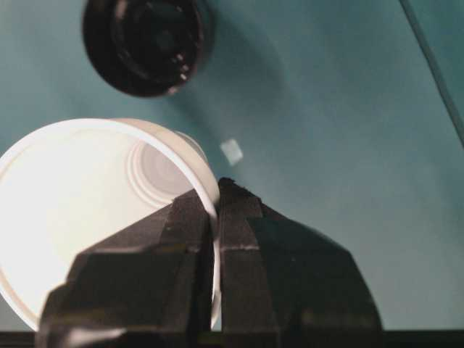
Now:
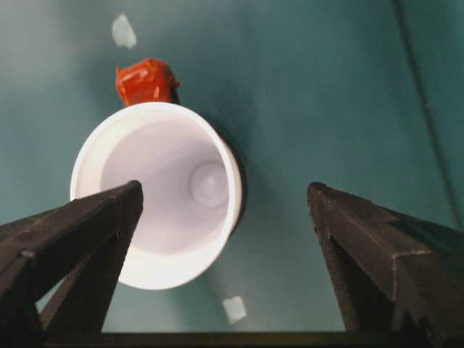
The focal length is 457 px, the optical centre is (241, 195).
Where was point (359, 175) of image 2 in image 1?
[326, 23]
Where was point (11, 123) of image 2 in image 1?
[29, 24]
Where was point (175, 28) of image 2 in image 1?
out of view
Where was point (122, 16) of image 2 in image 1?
out of view
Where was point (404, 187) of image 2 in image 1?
[368, 28]
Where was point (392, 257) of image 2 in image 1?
on the gripper
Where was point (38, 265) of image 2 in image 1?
on the gripper
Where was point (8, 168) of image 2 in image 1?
[34, 64]
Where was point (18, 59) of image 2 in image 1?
out of view
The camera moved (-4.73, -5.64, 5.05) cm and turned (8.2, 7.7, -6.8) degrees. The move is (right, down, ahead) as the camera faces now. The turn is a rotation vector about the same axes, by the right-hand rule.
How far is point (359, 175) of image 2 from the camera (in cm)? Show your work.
Same point in image 1: (326, 23)
Lens distortion: small
Corrected for the turn = (326, 23) rotated by (-8.2, -7.7, 6.8) degrees = (276, 104)
Shift in x = 276 - 359 = -83 px
Pixels from centre = 276 - 241 = 35 px
Depth = (focal length * move right - pixels from centre * move ahead) / shift = (457 * (-4.73) - 35 * 5.05) / (-83) = (-2161.61 - 176.75) / (-83) = -2338.36 / (-83) = 28.2 cm
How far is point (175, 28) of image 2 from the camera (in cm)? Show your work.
Same point in image 1: out of view, so can't triangulate
Depth ≈ 26.6 cm
